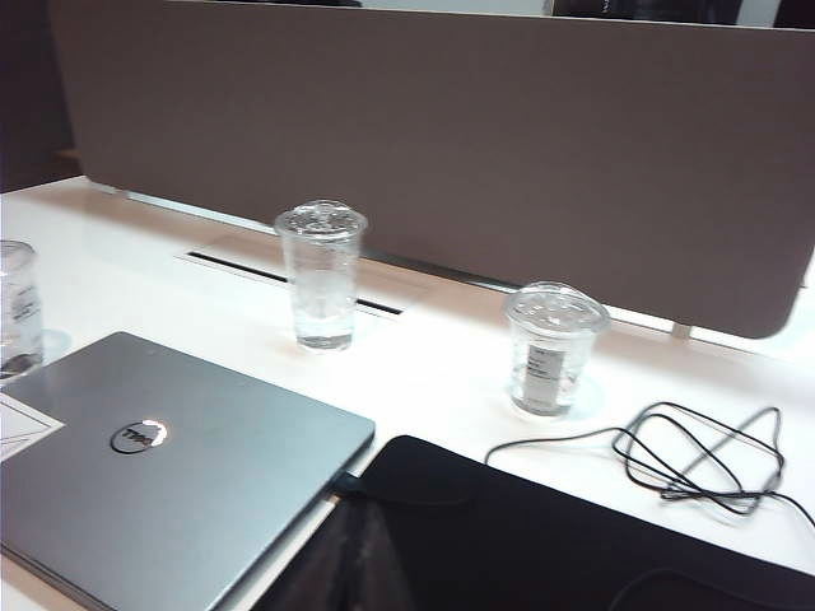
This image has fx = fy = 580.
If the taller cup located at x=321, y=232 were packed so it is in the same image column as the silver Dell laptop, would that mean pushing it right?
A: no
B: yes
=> A
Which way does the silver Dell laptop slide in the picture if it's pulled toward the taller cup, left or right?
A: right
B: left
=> A
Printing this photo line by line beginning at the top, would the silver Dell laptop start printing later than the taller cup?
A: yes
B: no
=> A
